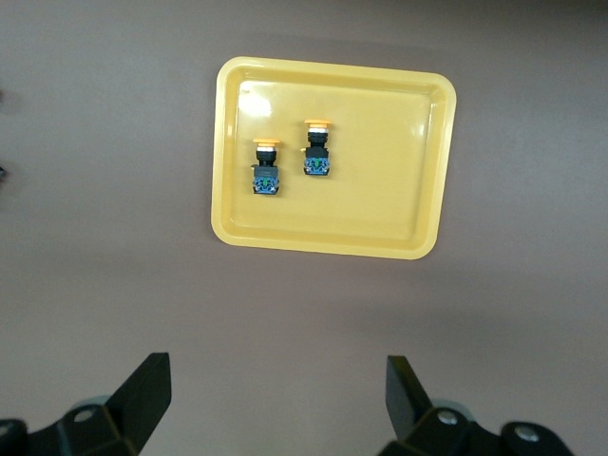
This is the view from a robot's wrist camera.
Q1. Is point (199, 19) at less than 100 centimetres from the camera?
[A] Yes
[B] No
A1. [A] Yes

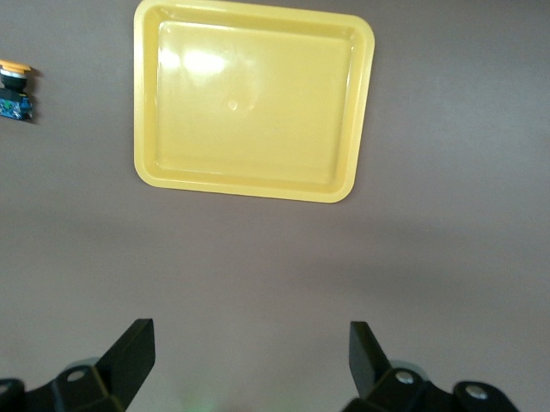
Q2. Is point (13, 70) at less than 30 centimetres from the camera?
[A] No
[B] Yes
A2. [A] No

